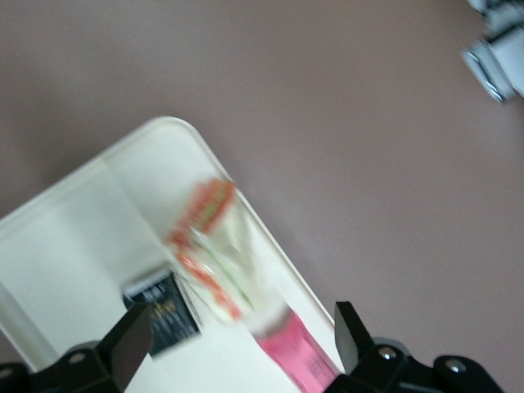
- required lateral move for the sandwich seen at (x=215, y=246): Left.
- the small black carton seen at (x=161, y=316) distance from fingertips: 0.193 m.
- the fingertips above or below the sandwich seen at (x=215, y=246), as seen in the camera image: Below.
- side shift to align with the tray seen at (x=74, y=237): 0.190 m to the left.
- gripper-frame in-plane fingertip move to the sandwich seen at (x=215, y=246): 0.044 m to the left, 0.022 m down.
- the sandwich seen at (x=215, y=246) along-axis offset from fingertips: 0.180 m.
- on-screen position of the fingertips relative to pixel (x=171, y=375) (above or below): Above.
